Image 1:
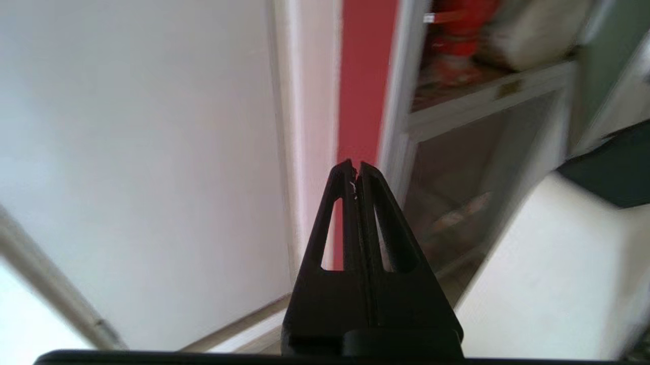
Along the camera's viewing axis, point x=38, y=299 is 0.607 meters out.
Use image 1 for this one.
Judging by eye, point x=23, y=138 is 0.490 meters from the camera.
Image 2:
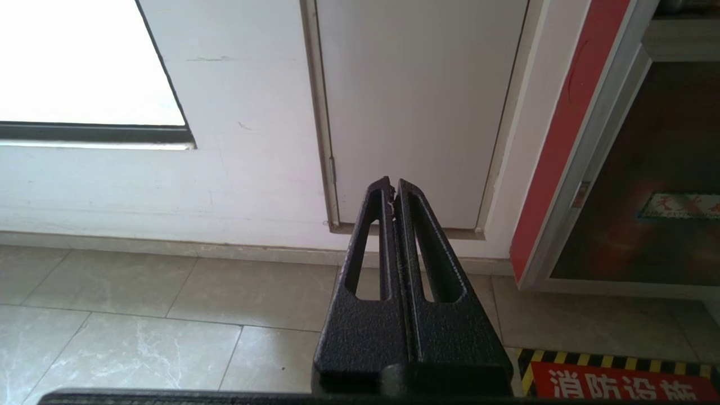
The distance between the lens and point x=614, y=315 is 1.233 meters.
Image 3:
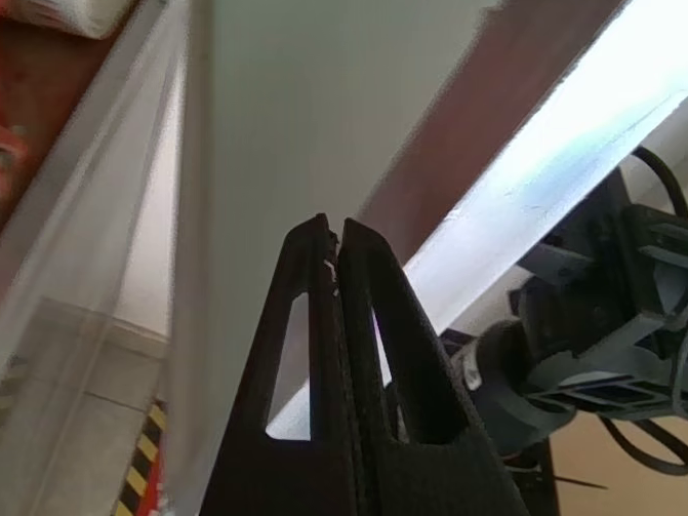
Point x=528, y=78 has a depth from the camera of 0.115 meters.
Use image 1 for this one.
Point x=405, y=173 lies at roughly 0.694 meters from the camera.
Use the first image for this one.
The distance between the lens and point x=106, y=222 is 0.628 meters.
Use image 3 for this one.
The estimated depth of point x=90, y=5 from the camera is 0.480 meters.
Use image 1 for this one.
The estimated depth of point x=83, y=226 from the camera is 0.609 meters.
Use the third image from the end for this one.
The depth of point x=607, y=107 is 0.861 meters.
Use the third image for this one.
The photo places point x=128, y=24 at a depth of 0.582 meters.
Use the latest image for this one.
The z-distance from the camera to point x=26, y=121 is 0.473 meters.
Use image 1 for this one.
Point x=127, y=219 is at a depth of 0.649 meters.
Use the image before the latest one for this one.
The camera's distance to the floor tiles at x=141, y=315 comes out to 1.303 meters.
